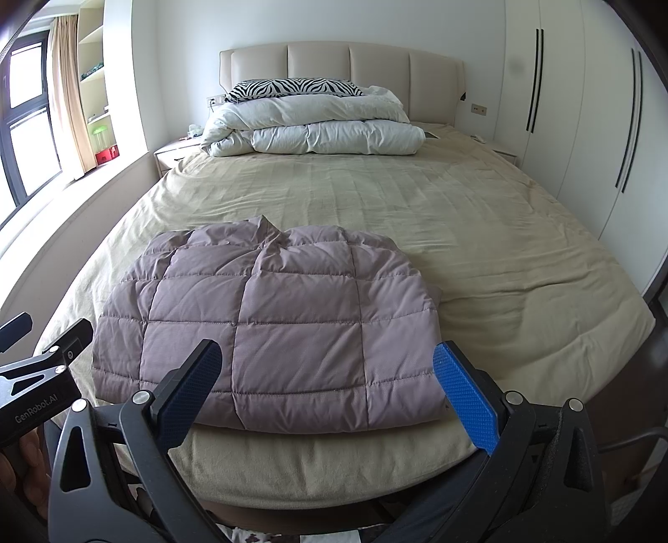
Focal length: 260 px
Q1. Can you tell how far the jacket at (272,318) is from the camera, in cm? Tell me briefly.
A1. From where the picture was taken, the jacket at (272,318) is about 28.2 cm away.

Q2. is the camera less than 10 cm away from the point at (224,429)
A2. nope

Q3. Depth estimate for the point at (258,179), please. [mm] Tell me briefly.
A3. Looking through the camera, the point at (258,179) is about 764 mm away.

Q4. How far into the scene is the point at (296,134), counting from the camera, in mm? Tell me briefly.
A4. Seen from the camera, the point at (296,134) lies at a depth of 919 mm.

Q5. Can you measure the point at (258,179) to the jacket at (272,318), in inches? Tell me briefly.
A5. Taking depth into account, the point at (258,179) and the jacket at (272,318) are 24.2 in apart.

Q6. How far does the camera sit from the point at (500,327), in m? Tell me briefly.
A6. The point at (500,327) is at a depth of 0.356 m.

